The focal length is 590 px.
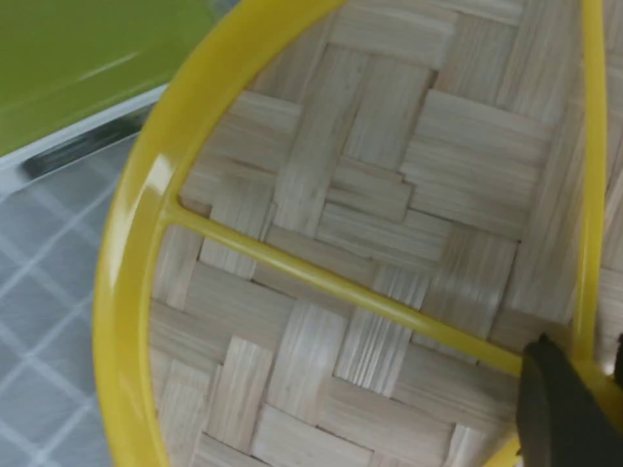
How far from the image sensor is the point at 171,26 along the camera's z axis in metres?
0.417

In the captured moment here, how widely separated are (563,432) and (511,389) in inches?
1.38

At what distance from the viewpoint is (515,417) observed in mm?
121

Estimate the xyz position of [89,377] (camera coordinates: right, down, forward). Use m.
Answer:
(-0.152, 0.099, 0.419)

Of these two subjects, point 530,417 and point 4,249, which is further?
point 4,249

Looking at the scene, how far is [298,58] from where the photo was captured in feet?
0.433

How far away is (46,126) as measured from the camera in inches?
15.12

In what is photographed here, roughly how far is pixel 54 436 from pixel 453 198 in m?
0.373

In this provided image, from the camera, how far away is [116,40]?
0.407 meters

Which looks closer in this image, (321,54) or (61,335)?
(321,54)

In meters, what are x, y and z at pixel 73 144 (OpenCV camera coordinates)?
(-0.160, -0.060, 0.416)

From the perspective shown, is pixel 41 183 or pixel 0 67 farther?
pixel 41 183

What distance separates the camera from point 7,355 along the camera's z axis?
417 millimetres

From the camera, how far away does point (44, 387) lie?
1.351 feet

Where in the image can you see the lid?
[352, 213]

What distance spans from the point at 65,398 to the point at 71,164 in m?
0.168

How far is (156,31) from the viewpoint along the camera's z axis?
41.3 cm

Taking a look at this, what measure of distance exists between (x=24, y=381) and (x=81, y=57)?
8.61 inches
